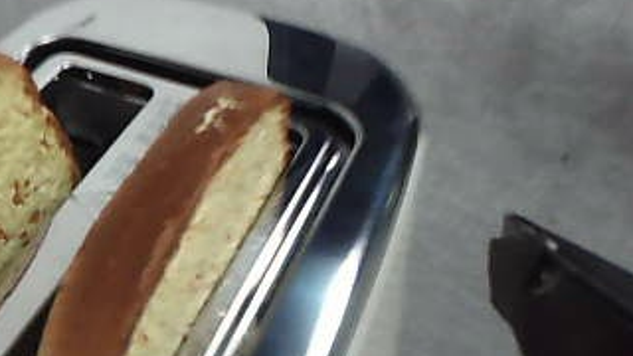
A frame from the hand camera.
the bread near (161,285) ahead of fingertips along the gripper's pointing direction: 4.7 cm.
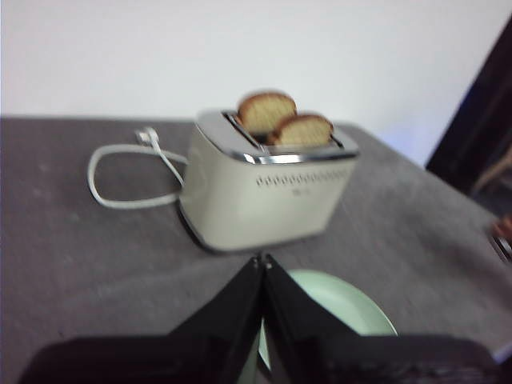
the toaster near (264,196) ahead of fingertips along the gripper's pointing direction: 34.1 cm.
